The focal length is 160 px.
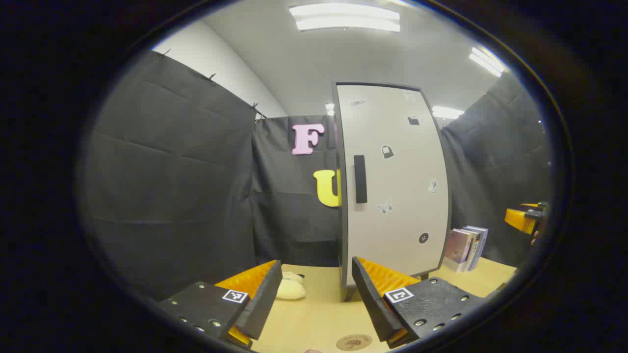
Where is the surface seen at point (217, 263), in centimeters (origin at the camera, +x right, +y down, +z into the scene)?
(-54.3, 53.6, 62.4)

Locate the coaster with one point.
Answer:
(354,341)

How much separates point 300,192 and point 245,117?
34.42 inches

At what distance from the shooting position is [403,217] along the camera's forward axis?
405mm

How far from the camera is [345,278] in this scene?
39.7 centimetres

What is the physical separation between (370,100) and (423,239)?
1.862 ft

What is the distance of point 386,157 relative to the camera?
1.413 feet

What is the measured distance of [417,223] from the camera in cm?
39.6

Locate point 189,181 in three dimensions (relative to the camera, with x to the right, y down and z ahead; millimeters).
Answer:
(-649, 14, 619)

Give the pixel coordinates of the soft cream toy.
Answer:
(290, 287)

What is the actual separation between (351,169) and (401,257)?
363 mm

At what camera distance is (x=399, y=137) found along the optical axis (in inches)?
17.03

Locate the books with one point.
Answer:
(466,248)

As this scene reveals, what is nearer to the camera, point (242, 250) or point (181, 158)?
point (181, 158)

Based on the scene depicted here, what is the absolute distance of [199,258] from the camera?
53.6cm

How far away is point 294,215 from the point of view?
0.996m

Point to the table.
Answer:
(314, 309)

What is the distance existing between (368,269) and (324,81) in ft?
9.318

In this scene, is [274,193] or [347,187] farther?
[274,193]

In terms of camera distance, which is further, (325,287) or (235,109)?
(235,109)

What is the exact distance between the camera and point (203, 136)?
0.740m
